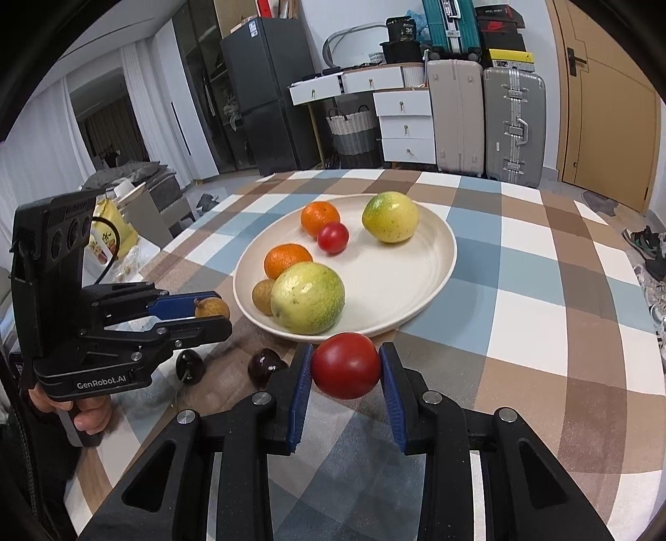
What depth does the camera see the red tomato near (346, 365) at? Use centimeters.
Maybe 11 cm.

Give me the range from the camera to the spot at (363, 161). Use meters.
1.89 m.

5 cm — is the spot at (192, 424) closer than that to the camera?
No.

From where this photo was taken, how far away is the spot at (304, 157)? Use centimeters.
It's roughly 207 cm from the lens.

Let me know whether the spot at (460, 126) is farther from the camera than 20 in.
Yes.

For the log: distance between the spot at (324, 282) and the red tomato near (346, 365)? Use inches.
Close to 3 in.

